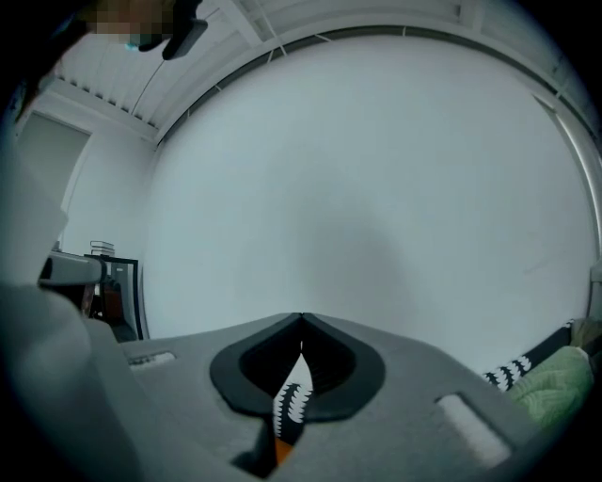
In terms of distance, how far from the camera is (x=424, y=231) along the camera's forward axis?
26.4 centimetres

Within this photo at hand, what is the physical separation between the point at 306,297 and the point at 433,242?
33.1 cm

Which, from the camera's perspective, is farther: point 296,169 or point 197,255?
point 197,255

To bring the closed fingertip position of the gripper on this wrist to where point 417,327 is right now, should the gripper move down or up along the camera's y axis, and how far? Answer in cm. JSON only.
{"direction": "down", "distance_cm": 14.4}

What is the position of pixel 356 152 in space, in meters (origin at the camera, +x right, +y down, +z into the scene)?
(0.152, -0.246, 0.348)

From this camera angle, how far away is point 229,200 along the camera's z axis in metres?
0.506

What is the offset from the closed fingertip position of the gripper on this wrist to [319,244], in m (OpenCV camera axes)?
(0.051, -0.043, 0.247)

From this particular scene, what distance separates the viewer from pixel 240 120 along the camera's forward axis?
23.60 inches

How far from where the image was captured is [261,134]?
506mm

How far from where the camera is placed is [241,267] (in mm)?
437

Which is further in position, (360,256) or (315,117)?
(315,117)

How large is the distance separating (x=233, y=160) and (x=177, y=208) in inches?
19.91

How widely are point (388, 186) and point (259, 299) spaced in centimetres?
47.1

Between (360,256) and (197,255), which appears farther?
(197,255)

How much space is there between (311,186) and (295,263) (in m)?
0.215

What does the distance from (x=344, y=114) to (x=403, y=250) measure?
471 millimetres

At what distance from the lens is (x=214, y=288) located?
0.475 meters

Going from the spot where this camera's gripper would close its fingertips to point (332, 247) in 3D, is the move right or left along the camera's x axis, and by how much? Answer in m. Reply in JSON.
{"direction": "right", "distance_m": 0.082}

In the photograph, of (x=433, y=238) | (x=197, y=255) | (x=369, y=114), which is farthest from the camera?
(x=197, y=255)

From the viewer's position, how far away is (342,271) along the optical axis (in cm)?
32.3

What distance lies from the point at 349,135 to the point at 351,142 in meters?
0.034

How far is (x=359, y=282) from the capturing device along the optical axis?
1.000 ft

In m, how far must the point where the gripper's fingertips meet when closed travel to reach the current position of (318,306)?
0.256

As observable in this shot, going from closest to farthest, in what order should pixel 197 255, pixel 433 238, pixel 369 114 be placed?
pixel 433 238 → pixel 369 114 → pixel 197 255

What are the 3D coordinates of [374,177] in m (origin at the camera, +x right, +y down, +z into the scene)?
(0.186, -0.161, 0.322)

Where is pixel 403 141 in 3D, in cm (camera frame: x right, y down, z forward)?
(28.4, -27.7, 30.0)

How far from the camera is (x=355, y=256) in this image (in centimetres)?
31.8
